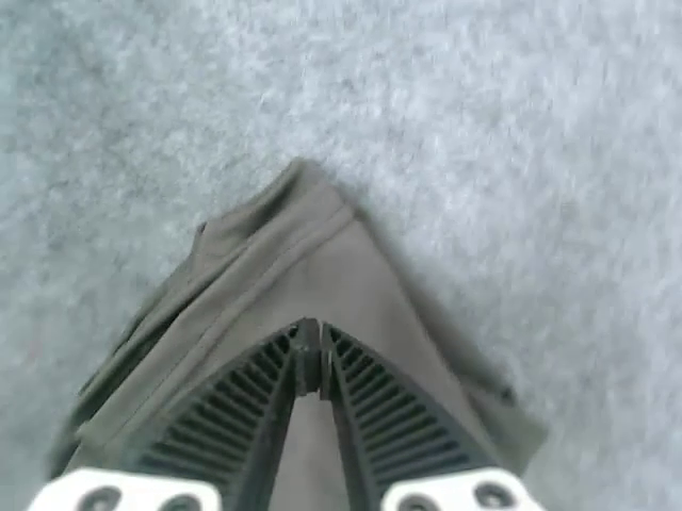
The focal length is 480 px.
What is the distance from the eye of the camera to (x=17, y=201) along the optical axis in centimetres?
19.5

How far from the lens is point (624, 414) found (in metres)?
0.245

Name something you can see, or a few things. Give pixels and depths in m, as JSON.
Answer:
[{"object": "shirt", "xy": [308, 256], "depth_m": 0.203}]

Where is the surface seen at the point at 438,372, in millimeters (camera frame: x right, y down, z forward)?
(38, 50, 208)

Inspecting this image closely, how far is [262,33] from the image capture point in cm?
19.8

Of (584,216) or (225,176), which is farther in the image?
(584,216)

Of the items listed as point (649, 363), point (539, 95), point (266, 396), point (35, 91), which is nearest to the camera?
point (266, 396)

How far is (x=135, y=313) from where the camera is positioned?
0.679ft

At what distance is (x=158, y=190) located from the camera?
0.658ft

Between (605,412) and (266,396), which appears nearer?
(266,396)

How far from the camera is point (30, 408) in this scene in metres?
0.208

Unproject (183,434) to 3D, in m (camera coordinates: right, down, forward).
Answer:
(-0.030, 0.032, 0.087)

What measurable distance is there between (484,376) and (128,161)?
18.6 cm

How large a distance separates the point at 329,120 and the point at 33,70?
11.8 cm

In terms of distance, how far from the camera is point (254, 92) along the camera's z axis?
0.658ft

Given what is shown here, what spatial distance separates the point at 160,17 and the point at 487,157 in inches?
5.85

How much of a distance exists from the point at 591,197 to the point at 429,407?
0.172m

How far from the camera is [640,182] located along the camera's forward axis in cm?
22.8
